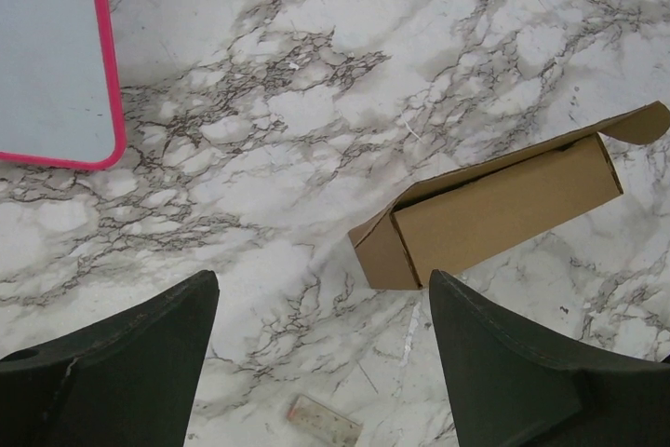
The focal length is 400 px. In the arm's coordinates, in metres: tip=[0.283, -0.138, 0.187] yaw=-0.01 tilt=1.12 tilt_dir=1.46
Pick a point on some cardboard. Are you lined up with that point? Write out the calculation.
Cardboard: at (467, 213)
Where the gripper would land, going straight down: (283, 303)
Gap right in the picture ≈ 0.107 m
Gap up in the picture ≈ 0.052 m
Picture right, in the arm's axes = (cos(yaw), sin(yaw)) = (cos(-0.01), sin(-0.01)) = (1.000, -0.010)
Picture up, in the arm's axes = (-sin(yaw), cos(yaw)) = (0.010, 1.000)
Move = gap right · picture right + gap up · picture up = 0.107 · (1.000, -0.010) + 0.052 · (0.010, 1.000) = (0.108, 0.051) m
New position = tip + move = (0.283, -0.138) + (0.108, 0.051) = (0.391, -0.087) m
Distance to move = √(0.108² + 0.051²) = 0.119 m
Lined up (within 0.02 m)? 0.119 ≥ 0.02, so no
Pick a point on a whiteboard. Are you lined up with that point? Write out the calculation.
Whiteboard: at (32, 95)
Where the gripper would land, going straight down: (283, 303)
Gap right in the picture ≈ -0.159 m
Gap up in the picture ≈ 0.115 m
Picture right, in the arm's axes = (cos(yaw), sin(yaw)) = (cos(-0.01), sin(-0.01)) = (1.000, -0.010)
Picture up, in the arm's axes = (-sin(yaw), cos(yaw)) = (0.010, 1.000)
Move = gap right · picture right + gap up · picture up = -0.159 · (1.000, -0.010) + 0.115 · (0.010, 1.000) = (-0.158, 0.117) m
New position = tip + move = (0.283, -0.138) + (-0.158, 0.117) = (0.125, -0.021) m
Distance to move = √((-0.158)² + 0.117²) = 0.197 m
Lined up (within 0.02 m)? 0.197 ≥ 0.02, so no
